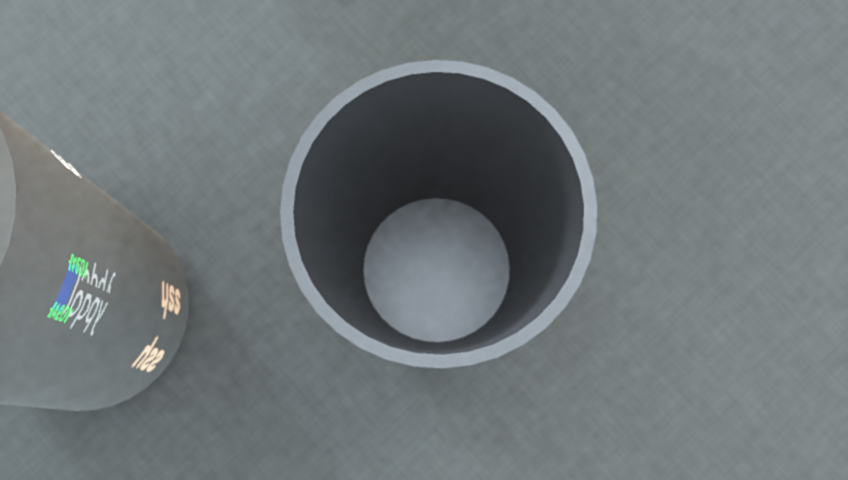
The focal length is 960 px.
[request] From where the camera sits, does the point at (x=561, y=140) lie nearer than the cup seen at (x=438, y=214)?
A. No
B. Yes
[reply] B. Yes
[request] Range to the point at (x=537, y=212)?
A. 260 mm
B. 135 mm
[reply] A. 260 mm
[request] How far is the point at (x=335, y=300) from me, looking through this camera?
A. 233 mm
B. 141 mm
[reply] A. 233 mm
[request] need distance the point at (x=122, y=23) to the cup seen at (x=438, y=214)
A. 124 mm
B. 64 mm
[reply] A. 124 mm
